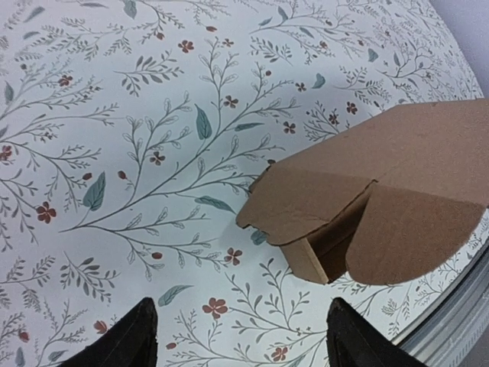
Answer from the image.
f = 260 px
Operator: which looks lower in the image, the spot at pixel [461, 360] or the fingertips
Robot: The spot at pixel [461, 360].
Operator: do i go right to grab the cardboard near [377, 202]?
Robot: Yes.
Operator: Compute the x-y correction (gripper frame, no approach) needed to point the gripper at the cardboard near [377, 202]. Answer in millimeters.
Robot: Right: 51 millimeters, up: 41 millimeters.
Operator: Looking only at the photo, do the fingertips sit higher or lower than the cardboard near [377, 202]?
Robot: Lower.
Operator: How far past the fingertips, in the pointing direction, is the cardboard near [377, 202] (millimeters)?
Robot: Approximately 16 millimeters.
